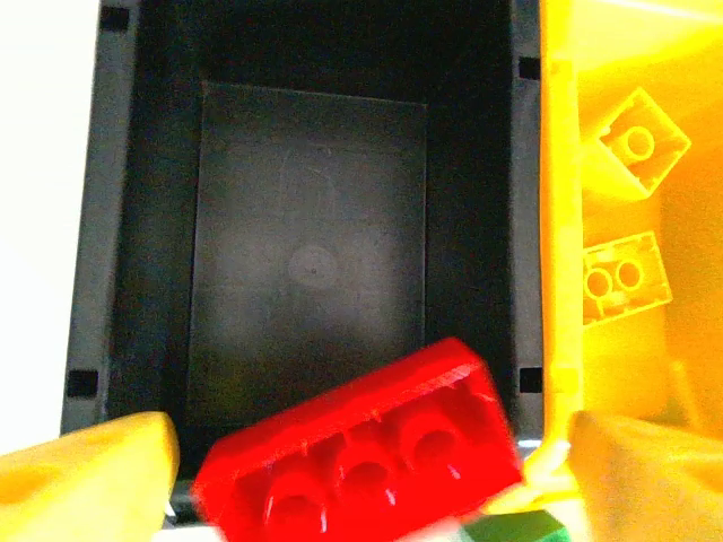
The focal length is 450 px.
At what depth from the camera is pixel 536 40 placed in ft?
0.423

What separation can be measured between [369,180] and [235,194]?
0.188 feet

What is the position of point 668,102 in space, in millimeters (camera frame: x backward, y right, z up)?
(-186, 130, 71)

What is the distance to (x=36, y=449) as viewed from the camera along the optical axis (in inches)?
2.95

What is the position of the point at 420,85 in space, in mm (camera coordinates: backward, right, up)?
(-185, 24, 77)

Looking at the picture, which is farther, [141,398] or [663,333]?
[663,333]

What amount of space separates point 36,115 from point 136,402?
132mm

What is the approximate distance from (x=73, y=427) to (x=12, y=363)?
9.6cm

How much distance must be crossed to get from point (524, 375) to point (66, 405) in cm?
11.4

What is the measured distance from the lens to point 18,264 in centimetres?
17.1

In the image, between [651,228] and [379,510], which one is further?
[651,228]

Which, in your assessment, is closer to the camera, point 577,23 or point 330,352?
point 577,23

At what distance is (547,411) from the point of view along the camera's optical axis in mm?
120

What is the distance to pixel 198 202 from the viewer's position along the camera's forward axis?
0.181 meters

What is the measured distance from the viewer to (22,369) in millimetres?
169

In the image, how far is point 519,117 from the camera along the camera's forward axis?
0.414 feet

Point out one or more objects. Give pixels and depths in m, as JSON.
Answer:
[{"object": "yellow container", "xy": [559, 226], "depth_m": 0.123}]

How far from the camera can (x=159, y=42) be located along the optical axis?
0.126 m
